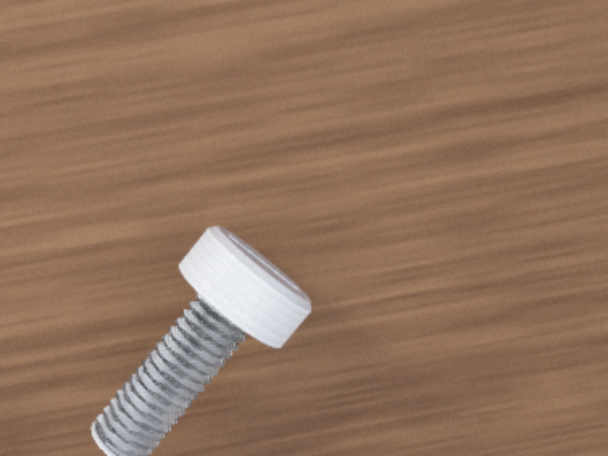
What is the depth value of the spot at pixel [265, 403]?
209 millimeters, roughly.

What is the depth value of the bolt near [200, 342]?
175 millimeters, roughly.

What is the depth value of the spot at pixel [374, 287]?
209 millimeters, roughly.

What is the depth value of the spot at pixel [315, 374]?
210 millimeters, roughly.

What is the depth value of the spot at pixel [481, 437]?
222 millimeters, roughly.

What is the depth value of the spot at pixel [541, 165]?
212 millimeters, roughly.

